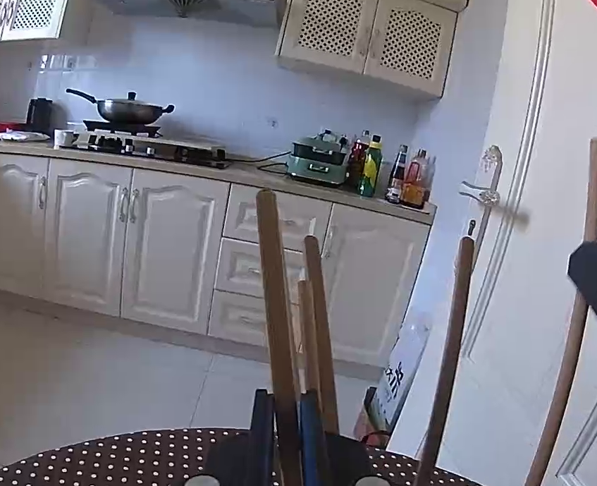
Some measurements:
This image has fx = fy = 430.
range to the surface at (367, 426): 127 cm
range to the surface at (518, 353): 57 cm
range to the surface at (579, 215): 49 cm
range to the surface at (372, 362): 184 cm
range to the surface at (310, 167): 178 cm
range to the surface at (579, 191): 50 cm
